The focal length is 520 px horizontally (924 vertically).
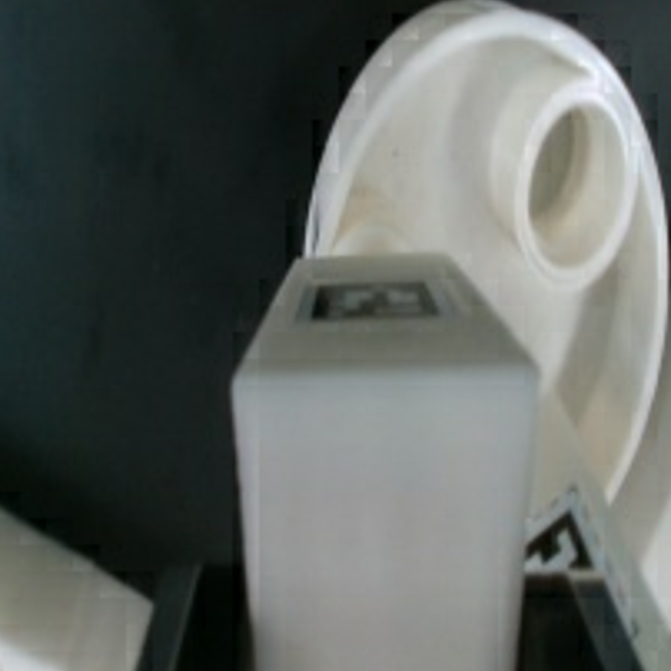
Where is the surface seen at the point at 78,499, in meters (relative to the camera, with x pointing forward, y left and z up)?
(0.181, 0.088, -0.032)

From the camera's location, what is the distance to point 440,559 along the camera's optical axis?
0.070 m

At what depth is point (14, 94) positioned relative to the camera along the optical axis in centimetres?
15.3

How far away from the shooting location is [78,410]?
6.89 inches

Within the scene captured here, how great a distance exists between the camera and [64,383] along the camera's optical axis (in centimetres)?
17.3

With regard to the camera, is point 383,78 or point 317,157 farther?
point 317,157

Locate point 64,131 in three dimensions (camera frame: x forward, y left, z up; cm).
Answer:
(15.6, 8.0, 3.4)

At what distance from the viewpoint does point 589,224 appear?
0.490ft

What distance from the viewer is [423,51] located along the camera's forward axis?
0.133m

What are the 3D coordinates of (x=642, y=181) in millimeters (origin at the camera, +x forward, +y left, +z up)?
(140, -82, 23)

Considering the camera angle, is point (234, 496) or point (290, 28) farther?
point (234, 496)

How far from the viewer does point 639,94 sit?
167 millimetres

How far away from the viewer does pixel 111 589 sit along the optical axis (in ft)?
0.610

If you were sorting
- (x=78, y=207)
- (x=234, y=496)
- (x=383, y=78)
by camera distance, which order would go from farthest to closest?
(x=234, y=496)
(x=78, y=207)
(x=383, y=78)

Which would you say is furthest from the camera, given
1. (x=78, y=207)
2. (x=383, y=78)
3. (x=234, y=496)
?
(x=234, y=496)

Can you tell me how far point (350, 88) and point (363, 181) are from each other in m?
0.017

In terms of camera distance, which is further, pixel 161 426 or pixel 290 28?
pixel 161 426

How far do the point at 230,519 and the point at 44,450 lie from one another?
0.062 m

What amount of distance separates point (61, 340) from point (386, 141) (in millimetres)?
109

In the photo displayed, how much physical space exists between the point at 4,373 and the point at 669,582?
21.7 centimetres

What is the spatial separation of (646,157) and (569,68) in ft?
0.084

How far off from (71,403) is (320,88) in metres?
0.100

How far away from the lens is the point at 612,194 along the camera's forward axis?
14.4 centimetres
